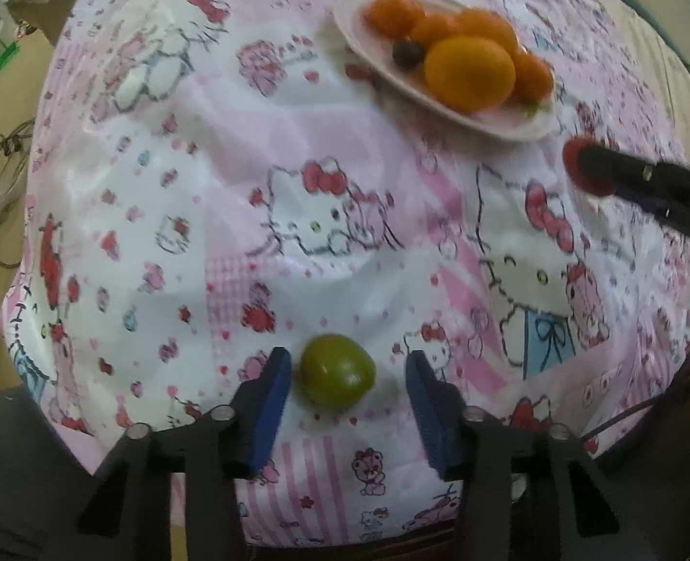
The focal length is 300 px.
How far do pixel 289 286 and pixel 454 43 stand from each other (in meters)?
0.178

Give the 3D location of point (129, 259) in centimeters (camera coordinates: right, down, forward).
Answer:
(-9.8, -1.0, 11.0)

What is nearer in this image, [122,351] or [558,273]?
[122,351]

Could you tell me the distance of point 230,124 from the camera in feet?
0.430

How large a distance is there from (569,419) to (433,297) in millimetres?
131

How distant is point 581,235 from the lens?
6.96 inches

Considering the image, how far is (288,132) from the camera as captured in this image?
14.4 centimetres

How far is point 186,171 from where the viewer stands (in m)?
0.125

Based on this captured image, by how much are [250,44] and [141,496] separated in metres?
0.229

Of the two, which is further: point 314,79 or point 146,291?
point 314,79

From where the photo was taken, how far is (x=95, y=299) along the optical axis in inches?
4.03

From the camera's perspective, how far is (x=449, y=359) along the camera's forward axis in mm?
139

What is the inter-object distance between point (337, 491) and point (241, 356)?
0.253 ft

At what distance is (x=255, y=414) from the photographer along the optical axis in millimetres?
78

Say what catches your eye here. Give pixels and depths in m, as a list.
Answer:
- green tomato (337, 377): 0.111 m

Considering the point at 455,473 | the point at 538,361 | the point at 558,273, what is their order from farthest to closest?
the point at 558,273 > the point at 538,361 > the point at 455,473

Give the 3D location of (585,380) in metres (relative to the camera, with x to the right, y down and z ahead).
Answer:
(0.161, 0.067, 0.143)

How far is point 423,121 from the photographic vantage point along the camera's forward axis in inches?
6.64
